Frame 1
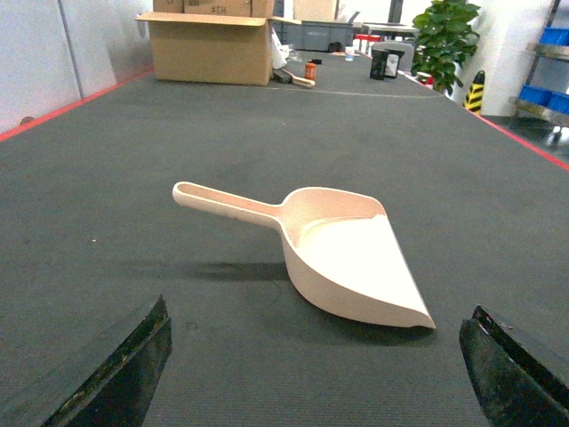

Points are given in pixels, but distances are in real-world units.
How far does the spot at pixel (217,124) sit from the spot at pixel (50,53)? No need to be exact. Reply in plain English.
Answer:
Taking depth into account, the spot at pixel (50,53) and the spot at pixel (217,124) are 504 millimetres apart.
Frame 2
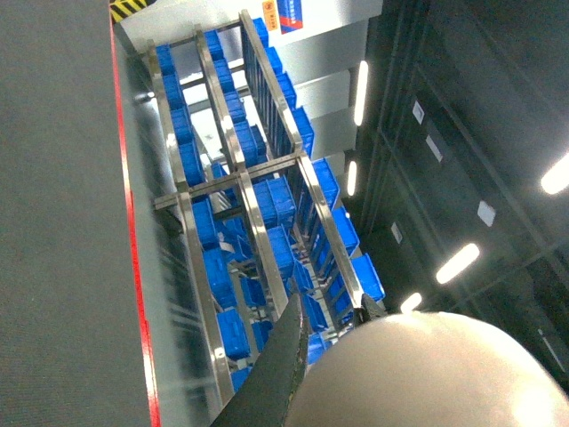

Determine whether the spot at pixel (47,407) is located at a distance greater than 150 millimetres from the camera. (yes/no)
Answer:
Yes
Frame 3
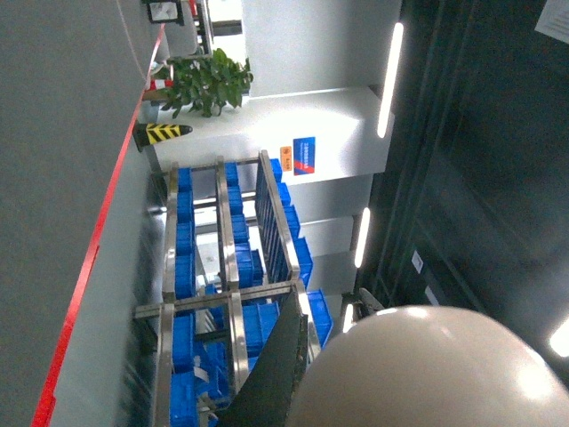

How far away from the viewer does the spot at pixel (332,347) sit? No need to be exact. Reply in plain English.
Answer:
In camera coordinates, the spot at pixel (332,347) has a depth of 83 millimetres.
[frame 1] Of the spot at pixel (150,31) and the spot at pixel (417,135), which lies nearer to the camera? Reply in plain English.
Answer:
Of the spot at pixel (150,31) and the spot at pixel (417,135), the lower depth value goes to the spot at pixel (417,135).
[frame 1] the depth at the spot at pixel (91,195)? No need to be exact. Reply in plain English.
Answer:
The spot at pixel (91,195) sits 612 millimetres from the camera.
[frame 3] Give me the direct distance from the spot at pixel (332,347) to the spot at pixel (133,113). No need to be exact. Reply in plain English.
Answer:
The spot at pixel (332,347) and the spot at pixel (133,113) are 1058 millimetres apart.
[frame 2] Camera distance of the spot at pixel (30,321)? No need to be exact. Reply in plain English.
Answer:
Measured from the camera, the spot at pixel (30,321) is 339 millimetres away.
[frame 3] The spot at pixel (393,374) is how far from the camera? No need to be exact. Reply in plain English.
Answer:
The distance between the lens and the spot at pixel (393,374) is 72 millimetres.
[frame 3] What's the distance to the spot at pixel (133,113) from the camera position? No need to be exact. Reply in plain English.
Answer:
The camera sees the spot at pixel (133,113) at a depth of 983 millimetres.
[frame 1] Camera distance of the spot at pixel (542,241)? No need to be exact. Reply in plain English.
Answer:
The z-distance from the camera to the spot at pixel (542,241) is 510 millimetres.
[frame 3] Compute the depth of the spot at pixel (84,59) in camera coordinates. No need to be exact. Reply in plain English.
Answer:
In camera coordinates, the spot at pixel (84,59) has a depth of 689 millimetres.
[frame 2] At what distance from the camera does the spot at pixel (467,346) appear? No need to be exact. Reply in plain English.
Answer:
Measured from the camera, the spot at pixel (467,346) is 79 millimetres away.
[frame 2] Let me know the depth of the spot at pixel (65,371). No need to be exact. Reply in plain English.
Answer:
The distance between the camera and the spot at pixel (65,371) comes out to 361 millimetres.
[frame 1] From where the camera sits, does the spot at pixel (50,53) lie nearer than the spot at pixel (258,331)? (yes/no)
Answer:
No
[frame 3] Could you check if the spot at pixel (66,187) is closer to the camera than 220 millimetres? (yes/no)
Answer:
No
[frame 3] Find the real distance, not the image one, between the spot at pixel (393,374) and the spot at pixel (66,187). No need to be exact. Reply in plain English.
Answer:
The spot at pixel (66,187) lies at a distance from the spot at pixel (393,374) of about 604 millimetres.
